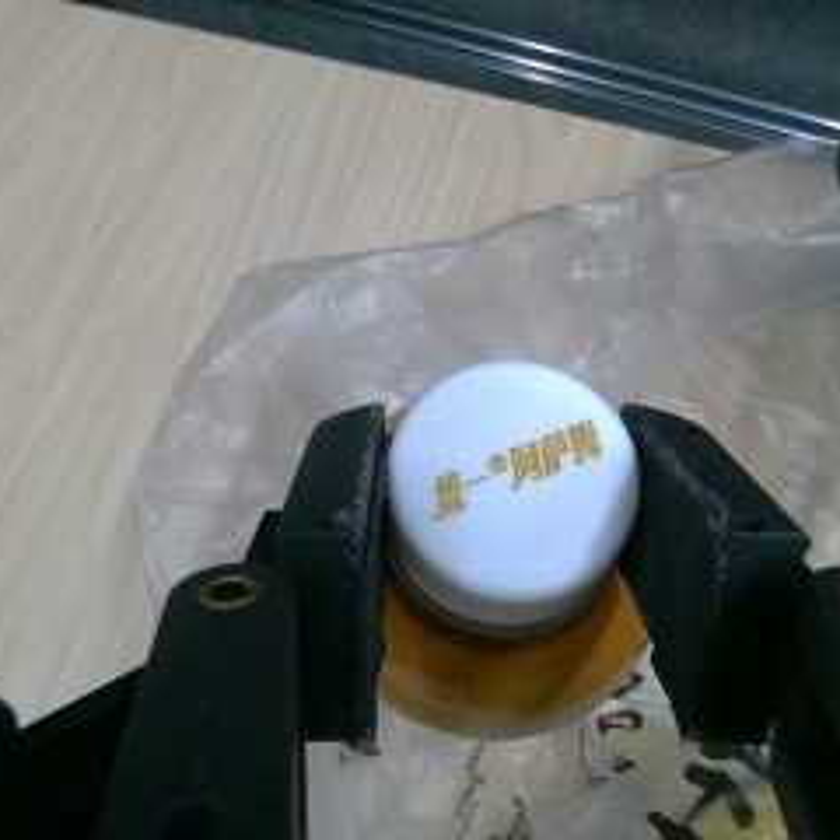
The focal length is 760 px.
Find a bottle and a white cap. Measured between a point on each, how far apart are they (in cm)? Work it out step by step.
Bottle: pixel (516, 638), depth ≈ 9.6 cm
White cap: pixel (512, 463), depth ≈ 9.2 cm
Offset across the image ≈ 2.2 cm
Depth offset = 9.6 - 9.2 = 0.4 cm
Distance = √(offset across the image² + depth offset²) = √(2.2² + 0.4²) = 2.2 cm
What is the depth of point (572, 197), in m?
0.35
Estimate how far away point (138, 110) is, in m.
0.37
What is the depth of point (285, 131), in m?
0.37
